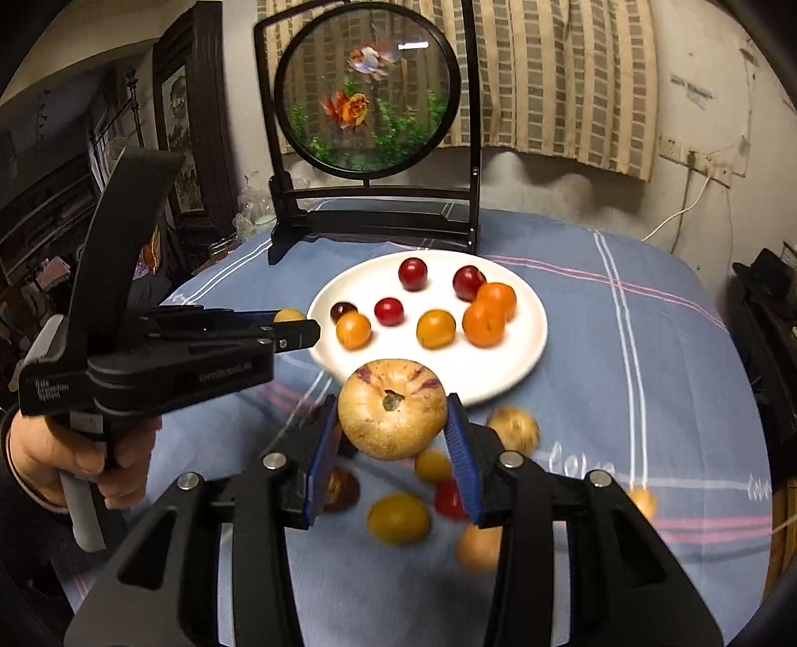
(1) The white plate located at column 477, row 374 stays put; to reach it, must the big tan round fruit located at column 391, row 403 move farther from the camera or closer to it?
Solution: Farther.
(2) Okay, so there's the big tan round fruit located at column 391, row 403. Is the yellow-green fruit located at column 399, row 517 farther from the camera than that, or closer?
Solution: Farther.
(3) To bring the yellow-green fruit located at column 399, row 517 over to the white plate located at column 477, row 374, does the robot need to move it down or up in the image?
Solution: Up.
(4) In this photo, would you say the big tan round fruit located at column 391, row 403 is down or up from the yellow-green fruit located at column 399, row 517?
Solution: Up.
(5) Is the big tan round fruit located at column 391, row 403 too wide for the robot's fingers, which open to 7 centimetres?
Solution: No.
